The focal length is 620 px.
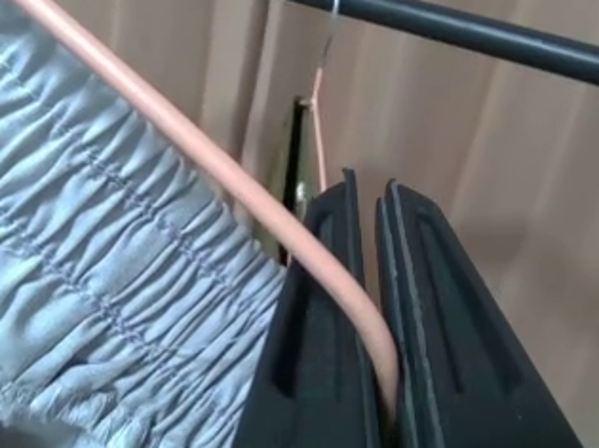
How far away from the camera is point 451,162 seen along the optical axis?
663 millimetres

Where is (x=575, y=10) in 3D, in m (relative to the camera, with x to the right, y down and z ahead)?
(0.252, -0.195, 0.550)

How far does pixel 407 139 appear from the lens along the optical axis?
67.1cm

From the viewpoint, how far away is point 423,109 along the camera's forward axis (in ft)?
2.133

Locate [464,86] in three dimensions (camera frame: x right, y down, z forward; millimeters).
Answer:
(170, -141, 624)

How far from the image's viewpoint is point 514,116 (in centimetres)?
61.8

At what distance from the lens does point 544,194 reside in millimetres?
637

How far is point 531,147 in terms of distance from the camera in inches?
24.51

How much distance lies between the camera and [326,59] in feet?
2.138

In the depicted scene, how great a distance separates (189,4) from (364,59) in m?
0.214

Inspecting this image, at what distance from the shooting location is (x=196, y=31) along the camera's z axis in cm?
71.7

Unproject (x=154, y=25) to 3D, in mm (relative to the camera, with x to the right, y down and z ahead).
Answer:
(-169, -234, 735)

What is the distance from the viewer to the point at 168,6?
0.717 metres
